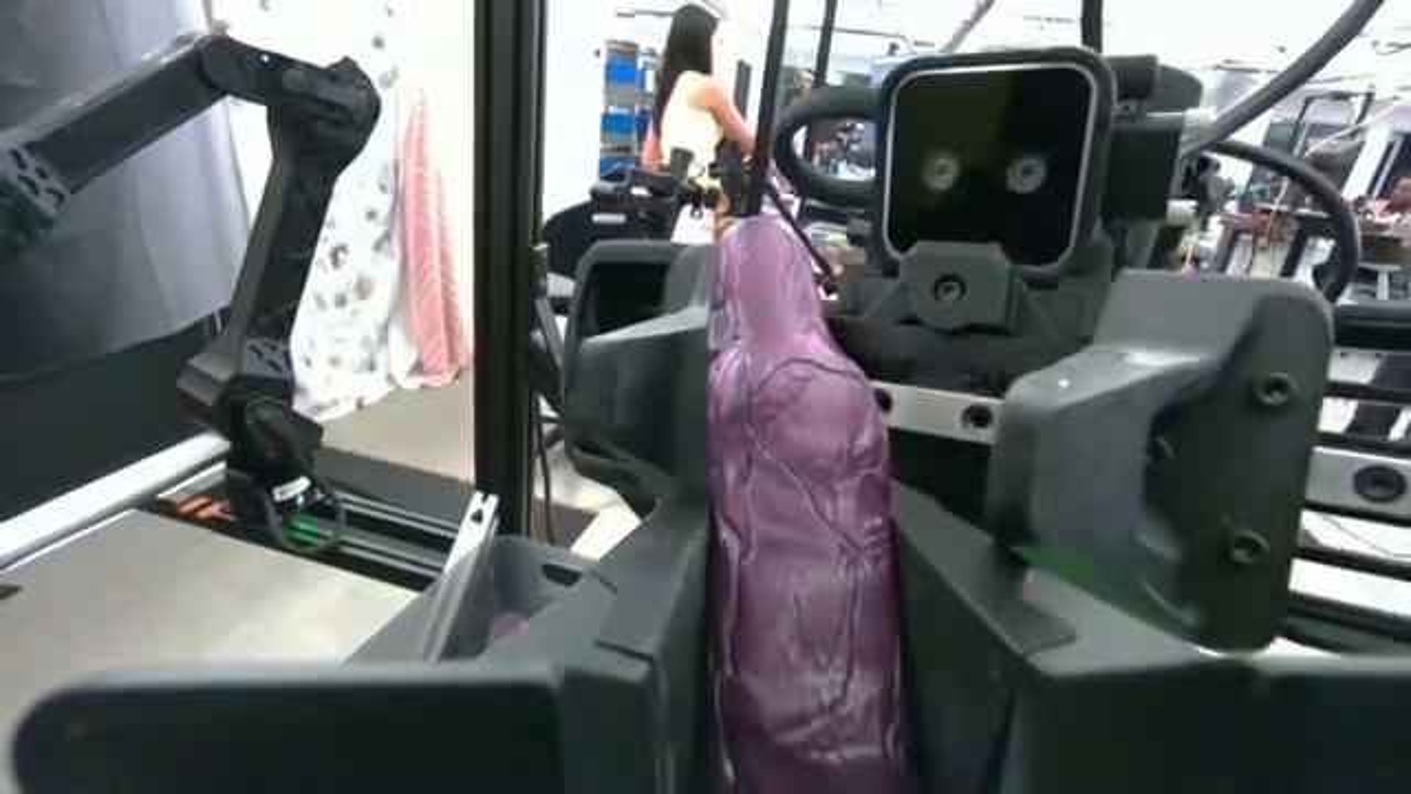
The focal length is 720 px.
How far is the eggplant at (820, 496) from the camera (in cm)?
9.1
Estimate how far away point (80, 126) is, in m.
0.482
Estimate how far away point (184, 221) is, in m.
2.091
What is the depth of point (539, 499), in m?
0.589
